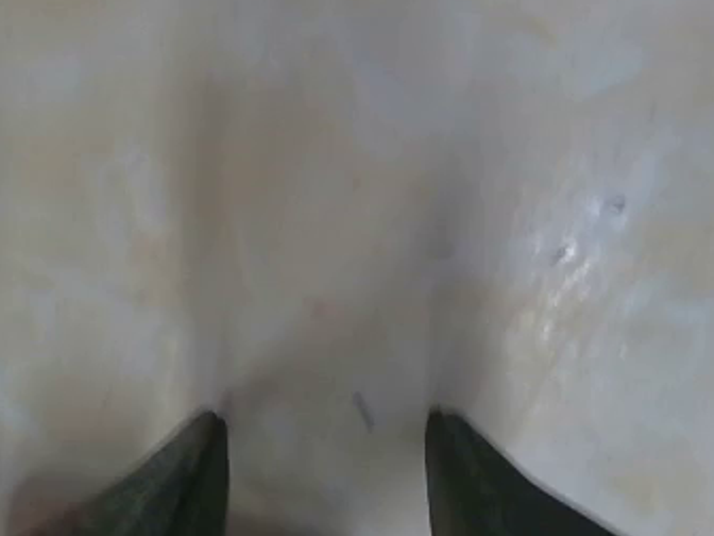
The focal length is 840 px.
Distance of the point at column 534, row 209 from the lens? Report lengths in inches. 5.4 in
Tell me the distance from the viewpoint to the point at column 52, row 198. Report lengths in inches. 5.4 in
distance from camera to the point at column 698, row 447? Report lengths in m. 0.151 m
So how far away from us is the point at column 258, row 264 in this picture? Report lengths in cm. 14.2 cm
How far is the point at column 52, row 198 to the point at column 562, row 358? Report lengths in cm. 9.1 cm
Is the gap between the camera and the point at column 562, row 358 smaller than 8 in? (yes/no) yes
